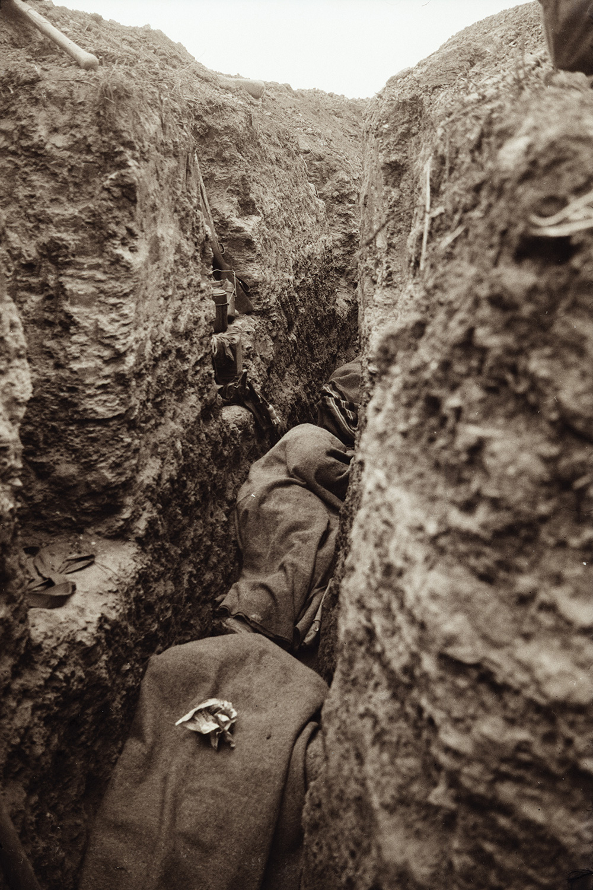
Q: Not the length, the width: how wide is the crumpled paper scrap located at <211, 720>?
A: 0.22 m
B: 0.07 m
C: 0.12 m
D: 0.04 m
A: C
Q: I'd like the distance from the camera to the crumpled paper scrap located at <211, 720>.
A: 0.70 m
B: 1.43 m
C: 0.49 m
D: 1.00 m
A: B
